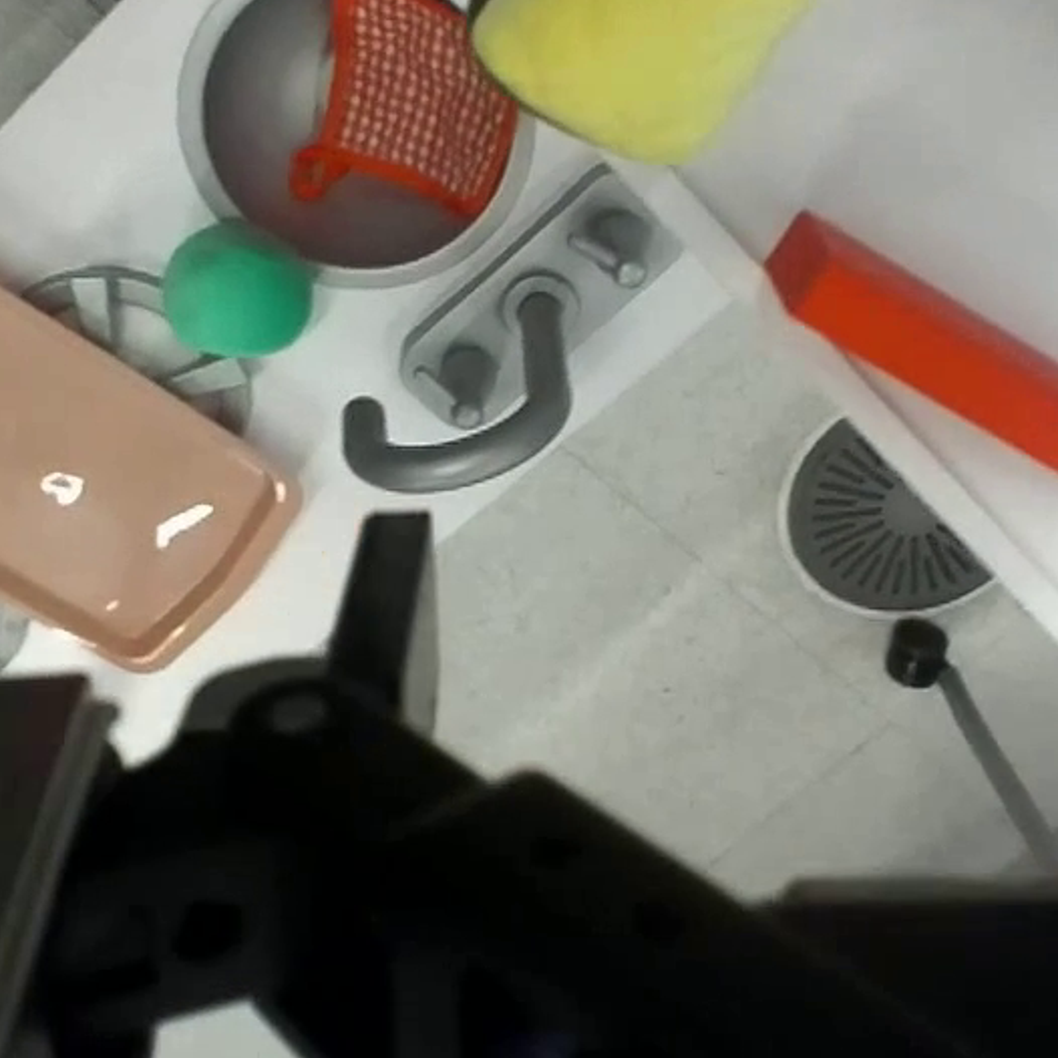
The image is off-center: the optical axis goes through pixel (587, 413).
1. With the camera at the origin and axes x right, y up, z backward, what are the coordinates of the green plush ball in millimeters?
-155, 60, -667
